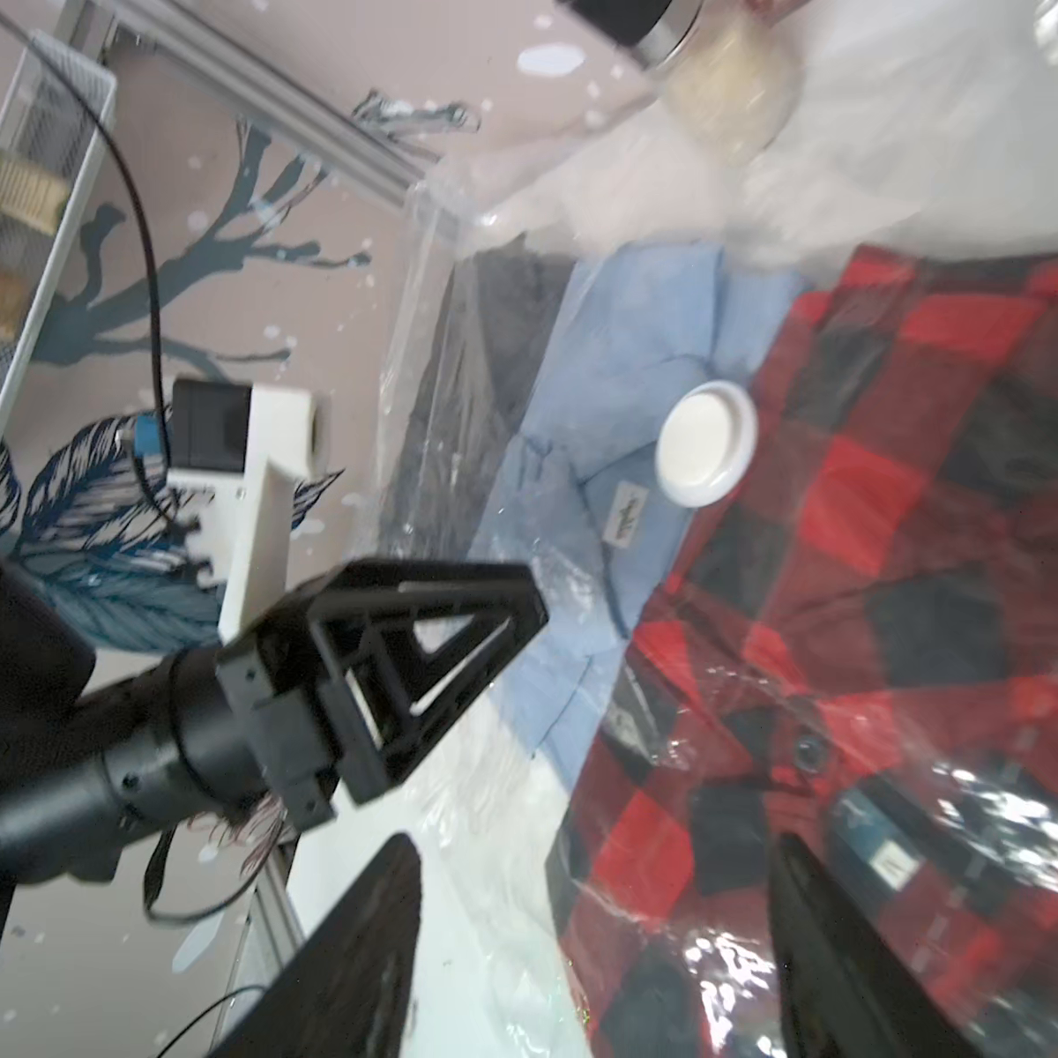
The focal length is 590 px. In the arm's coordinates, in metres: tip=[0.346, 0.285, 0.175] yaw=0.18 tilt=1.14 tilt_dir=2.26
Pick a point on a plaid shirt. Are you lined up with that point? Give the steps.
Plaid shirt: at (1054, 570)
Going straight down, the gripper lands at: (914, 853)
Offset right in the image ~ 0.056 m
Offset up in the image ~ 0.067 m
Image right, in the arm's axes = (cos(yaw), sin(yaw)) = (cos(0.18), sin(0.18)) = (0.984, 0.179)
Image up, in the arm's axes = (-sin(yaw), cos(yaw)) = (-0.179, 0.984)
Move = offset right * image right + offset up * image up = 0.056 * (0.984, 0.179) + 0.067 * (-0.179, 0.984) = (0.043, 0.076) m
Target = tip + move = (0.346, 0.285) + (0.043, 0.076) = (0.389, 0.361) m
Length of the move = sqrt(0.043**2 + 0.076**2) = 0.087 m
Lined up (within 0.02 m)? 0.087 >= 0.02, so no
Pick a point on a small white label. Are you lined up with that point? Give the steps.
Small white label: at (631, 494)
Going straight down, the gripper lands at: (914, 853)
Offset right in the image ~ -0.108 m
Offset up in the image ~ 0.158 m
Image right, in the arm's axes = (cos(yaw), sin(yaw)) = (cos(0.18), sin(0.18)) = (0.984, 0.179)
Image up, in the arm's axes = (-sin(yaw), cos(yaw)) = (-0.179, 0.984)
Move = offset right * image right + offset up * image up = -0.108 * (0.984, 0.179) + 0.158 * (-0.179, 0.984) = (-0.135, 0.136) m
Target = tip + move = (0.346, 0.285) + (-0.135, 0.136) = (0.211, 0.421) m
Length of the move = sqrt((-0.135)**2 + 0.136**2) = 0.192 m
Lined up (within 0.02 m)? 0.192 >= 0.02, so no
